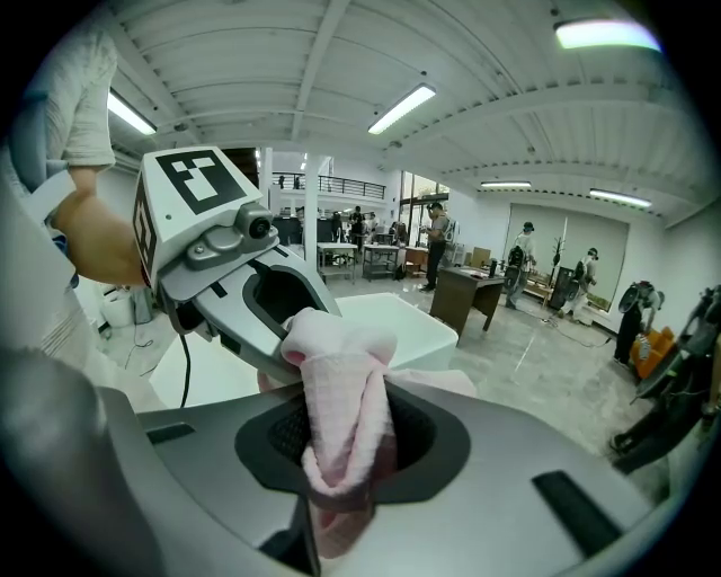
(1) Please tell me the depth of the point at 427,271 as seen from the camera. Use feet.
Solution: 11ft
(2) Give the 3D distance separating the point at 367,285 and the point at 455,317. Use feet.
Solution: 7ft
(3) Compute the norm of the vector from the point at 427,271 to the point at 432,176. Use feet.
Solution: 9ft
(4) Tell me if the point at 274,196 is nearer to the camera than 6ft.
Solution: No
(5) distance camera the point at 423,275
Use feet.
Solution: 15ft
